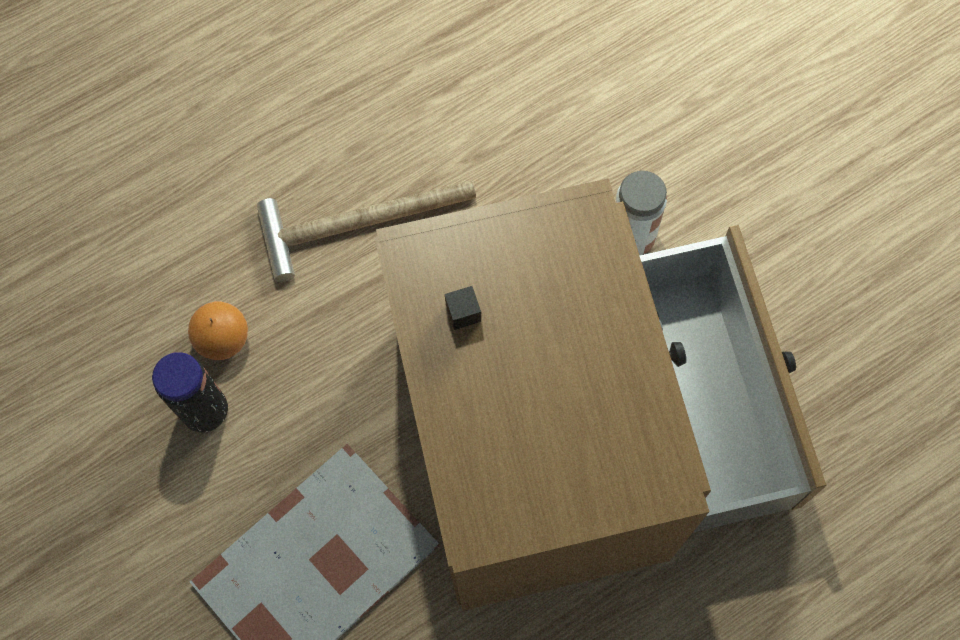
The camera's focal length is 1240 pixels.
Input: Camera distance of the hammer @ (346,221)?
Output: approximately 5.3 ft
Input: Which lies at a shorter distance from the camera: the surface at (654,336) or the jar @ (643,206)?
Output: the surface at (654,336)
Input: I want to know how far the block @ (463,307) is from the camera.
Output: approximately 4.1 ft
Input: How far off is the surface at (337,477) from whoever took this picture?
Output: approximately 5.0 ft
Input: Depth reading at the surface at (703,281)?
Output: approximately 5.2 ft
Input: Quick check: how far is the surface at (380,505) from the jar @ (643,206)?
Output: approximately 1.6 ft
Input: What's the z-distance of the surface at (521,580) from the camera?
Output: approximately 4.4 ft
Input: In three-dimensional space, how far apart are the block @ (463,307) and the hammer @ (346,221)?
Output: approximately 1.4 ft
